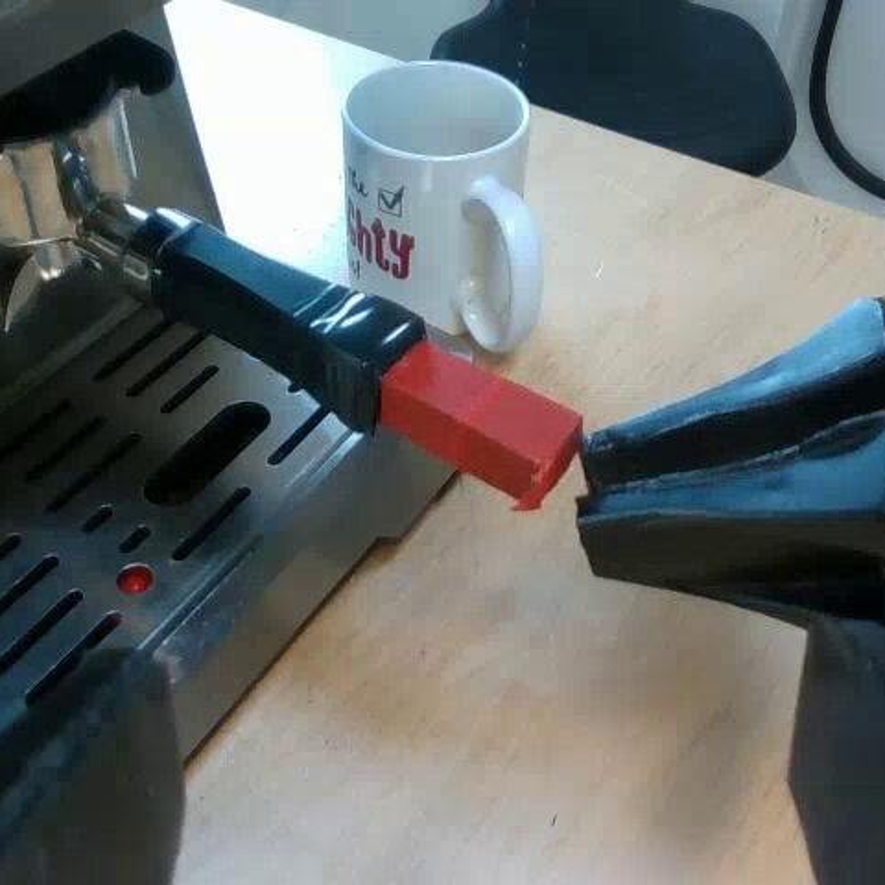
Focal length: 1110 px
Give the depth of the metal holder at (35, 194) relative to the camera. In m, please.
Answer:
Maybe 0.287 metres.
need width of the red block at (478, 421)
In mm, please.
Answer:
My estimate is 25 millimetres.
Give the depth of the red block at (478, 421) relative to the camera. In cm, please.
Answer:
It's roughly 25.6 centimetres from the lens.
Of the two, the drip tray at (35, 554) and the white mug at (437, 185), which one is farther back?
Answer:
The white mug, it's more distant.
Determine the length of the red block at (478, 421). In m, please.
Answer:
close to 0.048 metres
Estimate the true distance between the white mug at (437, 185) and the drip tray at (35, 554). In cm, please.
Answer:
About 21.6 centimetres apart.
